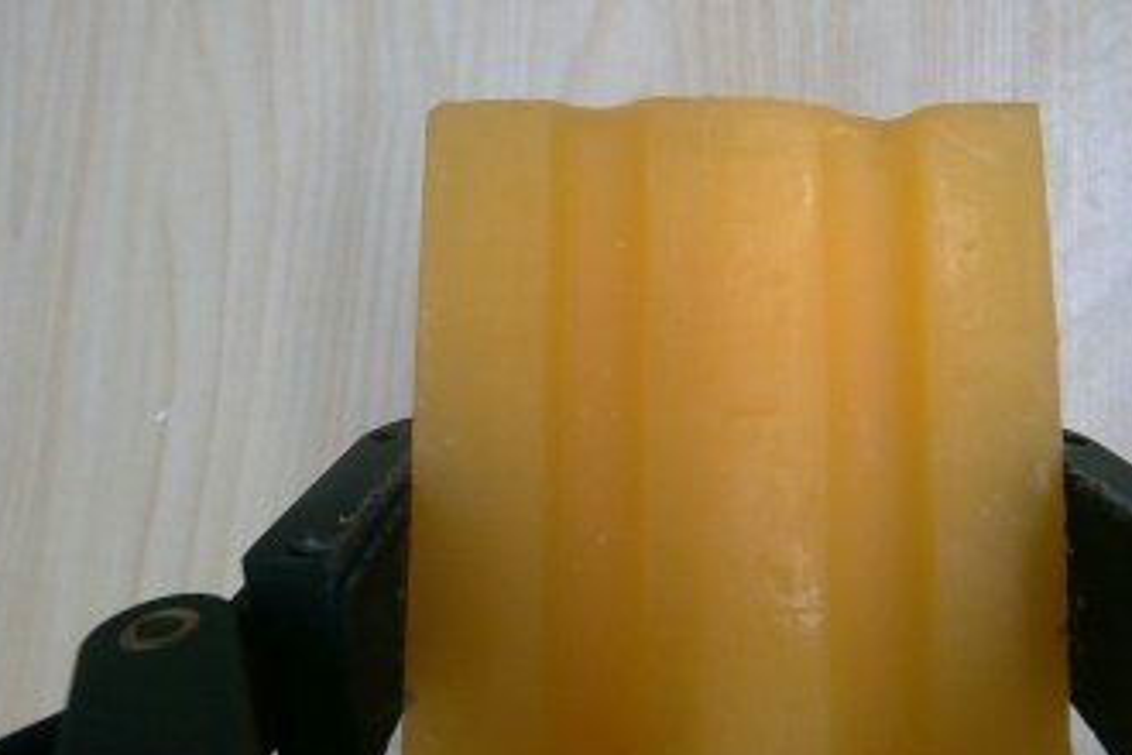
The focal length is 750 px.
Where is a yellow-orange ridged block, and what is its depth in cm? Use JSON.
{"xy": [739, 561], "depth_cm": 7.2}
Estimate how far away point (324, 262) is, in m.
0.209
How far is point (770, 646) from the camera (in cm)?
7.1
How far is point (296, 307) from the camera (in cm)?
20.9
